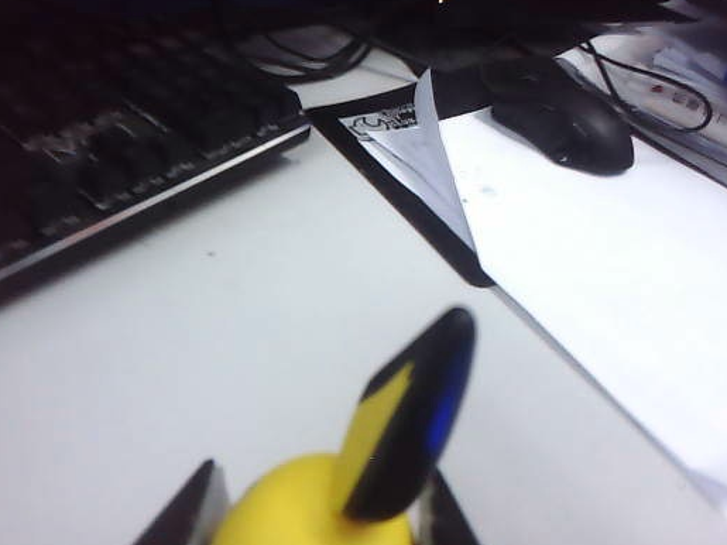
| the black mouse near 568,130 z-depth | 44 cm. |
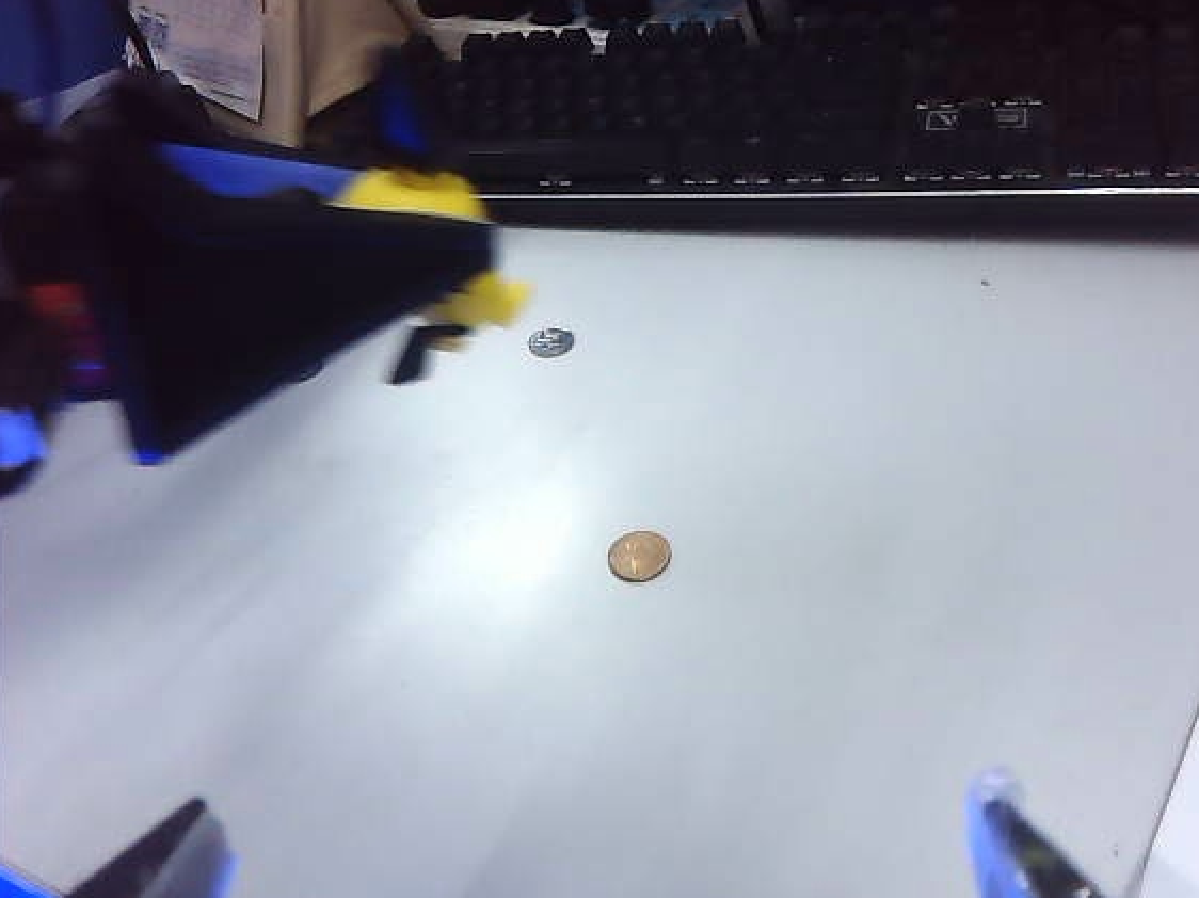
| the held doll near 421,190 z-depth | 22 cm. |
